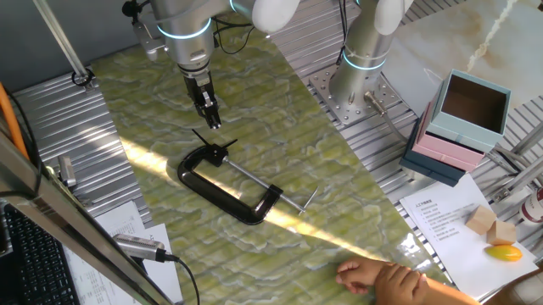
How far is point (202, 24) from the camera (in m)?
0.72
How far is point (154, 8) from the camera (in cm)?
68.3
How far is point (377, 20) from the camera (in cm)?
96.1
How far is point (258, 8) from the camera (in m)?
0.65
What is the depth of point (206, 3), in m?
0.68
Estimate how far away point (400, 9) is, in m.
0.95
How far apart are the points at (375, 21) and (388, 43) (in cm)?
11.0
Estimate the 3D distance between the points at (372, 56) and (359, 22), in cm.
10.5
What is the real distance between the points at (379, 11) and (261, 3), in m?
0.40
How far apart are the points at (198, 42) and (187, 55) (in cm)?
3.7
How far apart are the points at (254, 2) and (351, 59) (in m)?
0.53
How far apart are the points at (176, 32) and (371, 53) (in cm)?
57.2
